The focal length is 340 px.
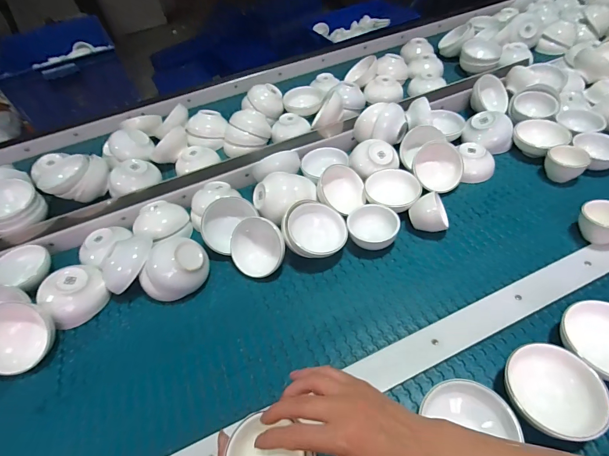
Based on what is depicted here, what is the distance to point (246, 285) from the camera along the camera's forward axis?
0.649m

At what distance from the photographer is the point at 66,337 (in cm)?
62.7

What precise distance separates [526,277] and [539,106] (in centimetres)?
49.7

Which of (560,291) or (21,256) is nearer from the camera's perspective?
(560,291)

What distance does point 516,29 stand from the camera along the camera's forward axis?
1.046 metres

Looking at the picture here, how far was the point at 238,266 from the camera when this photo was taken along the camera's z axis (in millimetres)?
655

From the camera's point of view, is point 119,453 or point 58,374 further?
point 58,374

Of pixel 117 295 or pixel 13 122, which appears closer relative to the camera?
pixel 117 295

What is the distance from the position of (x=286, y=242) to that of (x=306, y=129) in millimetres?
411

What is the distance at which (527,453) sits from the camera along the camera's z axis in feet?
0.849

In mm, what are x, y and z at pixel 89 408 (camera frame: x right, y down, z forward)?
(-329, 277, 535)

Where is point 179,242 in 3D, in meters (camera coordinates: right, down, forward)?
(-0.226, 0.027, 0.624)

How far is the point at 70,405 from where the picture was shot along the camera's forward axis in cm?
54.2

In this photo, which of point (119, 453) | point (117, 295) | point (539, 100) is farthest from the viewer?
point (539, 100)

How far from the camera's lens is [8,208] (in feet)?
2.574

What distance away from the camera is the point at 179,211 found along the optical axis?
75.8 cm

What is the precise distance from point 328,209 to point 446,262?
24.3cm

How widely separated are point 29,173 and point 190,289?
1.985ft

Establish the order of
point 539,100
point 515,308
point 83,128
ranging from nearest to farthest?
point 515,308, point 539,100, point 83,128

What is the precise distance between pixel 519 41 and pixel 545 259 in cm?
78.6

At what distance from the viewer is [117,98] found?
1.362 metres

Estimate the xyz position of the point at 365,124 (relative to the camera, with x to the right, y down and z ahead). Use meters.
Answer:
(0.148, -0.250, 0.826)

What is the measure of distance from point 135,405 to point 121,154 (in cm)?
62.6
